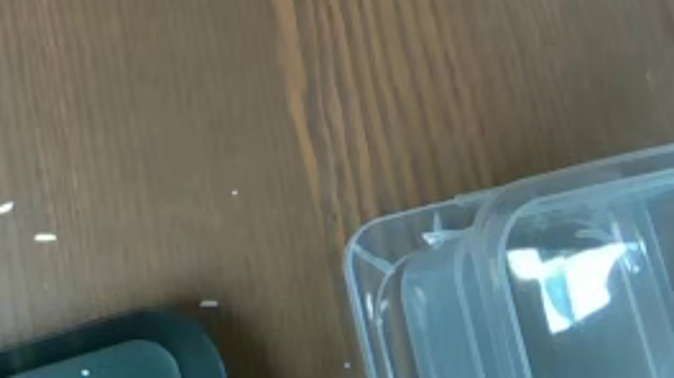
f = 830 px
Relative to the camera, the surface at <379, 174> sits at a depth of 34.9 centimeters.
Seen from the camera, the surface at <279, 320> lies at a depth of 32.4 centimeters.
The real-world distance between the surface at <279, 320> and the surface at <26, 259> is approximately 9.9 centimeters.
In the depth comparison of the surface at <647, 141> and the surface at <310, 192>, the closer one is the surface at <310, 192>.
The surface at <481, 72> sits 37.3 centimeters from the camera.
